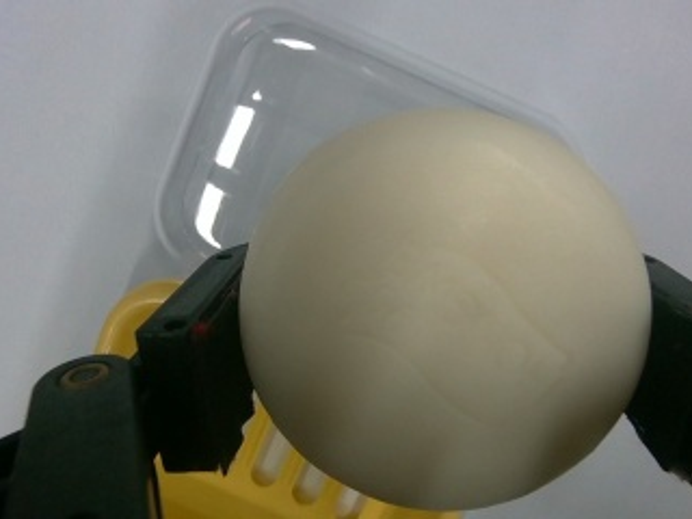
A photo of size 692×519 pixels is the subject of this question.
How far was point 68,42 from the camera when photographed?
0.19 metres

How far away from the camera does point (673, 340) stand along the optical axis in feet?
0.23

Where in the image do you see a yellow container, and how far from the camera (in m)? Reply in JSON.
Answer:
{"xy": [251, 476], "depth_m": 0.178}

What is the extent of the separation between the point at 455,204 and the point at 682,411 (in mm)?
48

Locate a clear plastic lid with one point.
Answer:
(251, 120)

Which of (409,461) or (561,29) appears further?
(561,29)

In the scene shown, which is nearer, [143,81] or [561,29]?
[561,29]

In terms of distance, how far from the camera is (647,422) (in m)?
0.08

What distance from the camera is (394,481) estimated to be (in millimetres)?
72

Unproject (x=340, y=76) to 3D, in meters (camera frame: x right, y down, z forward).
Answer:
(-0.002, -0.069, 0.176)

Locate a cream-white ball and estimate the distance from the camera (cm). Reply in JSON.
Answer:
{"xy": [446, 310], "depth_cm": 6.6}

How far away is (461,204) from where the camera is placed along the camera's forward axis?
65 mm

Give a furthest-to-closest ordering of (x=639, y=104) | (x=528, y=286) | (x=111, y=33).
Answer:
(x=111, y=33) > (x=639, y=104) > (x=528, y=286)

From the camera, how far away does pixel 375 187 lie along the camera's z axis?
0.07 metres

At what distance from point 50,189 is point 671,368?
21.6 cm

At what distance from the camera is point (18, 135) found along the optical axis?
0.641ft

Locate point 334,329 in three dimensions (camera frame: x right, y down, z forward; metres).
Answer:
(-0.002, 0.011, 0.070)

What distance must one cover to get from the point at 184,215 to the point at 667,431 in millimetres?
171

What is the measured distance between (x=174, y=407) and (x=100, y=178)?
0.492 ft

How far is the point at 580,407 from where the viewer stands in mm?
69
